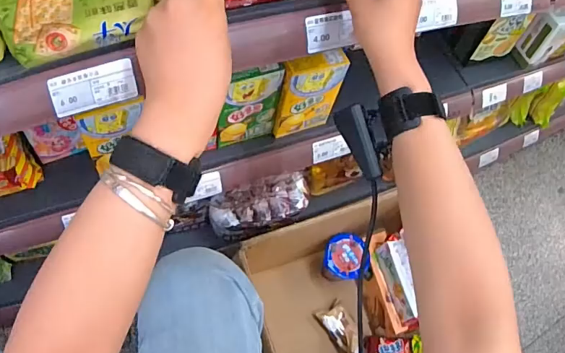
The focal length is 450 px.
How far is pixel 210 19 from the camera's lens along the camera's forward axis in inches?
11.61

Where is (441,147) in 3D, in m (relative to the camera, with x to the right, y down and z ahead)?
(0.126, -0.021, 0.337)

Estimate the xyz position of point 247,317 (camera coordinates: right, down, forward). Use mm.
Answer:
(-39, 168, 512)

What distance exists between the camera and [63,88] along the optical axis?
0.350 meters

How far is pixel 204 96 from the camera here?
0.997ft

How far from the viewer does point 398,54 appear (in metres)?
0.360

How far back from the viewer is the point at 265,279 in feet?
3.455

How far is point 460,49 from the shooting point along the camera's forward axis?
830 millimetres

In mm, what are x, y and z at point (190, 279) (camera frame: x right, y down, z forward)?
(-101, 117, 486)

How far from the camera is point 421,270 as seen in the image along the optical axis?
13.29 inches

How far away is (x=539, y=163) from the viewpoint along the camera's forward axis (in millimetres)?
1293

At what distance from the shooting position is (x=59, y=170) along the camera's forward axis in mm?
626
